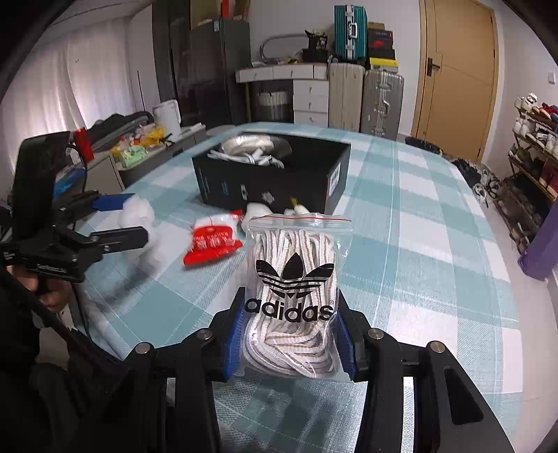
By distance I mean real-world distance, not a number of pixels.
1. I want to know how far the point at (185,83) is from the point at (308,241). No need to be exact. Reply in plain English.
The point at (185,83) and the point at (308,241) sit about 2.99 meters from each other.
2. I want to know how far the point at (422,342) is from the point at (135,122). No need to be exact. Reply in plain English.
The point at (422,342) and the point at (135,122) sit about 2.26 meters from each other.
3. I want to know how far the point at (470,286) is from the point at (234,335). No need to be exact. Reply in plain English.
The point at (470,286) and the point at (234,335) sit about 0.25 meters from each other.
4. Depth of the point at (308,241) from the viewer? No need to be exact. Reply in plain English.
Along the camera's viewing axis, the point at (308,241) is 0.13 meters out.
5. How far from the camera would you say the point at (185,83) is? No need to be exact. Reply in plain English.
The point at (185,83) is at a depth of 1.91 meters.
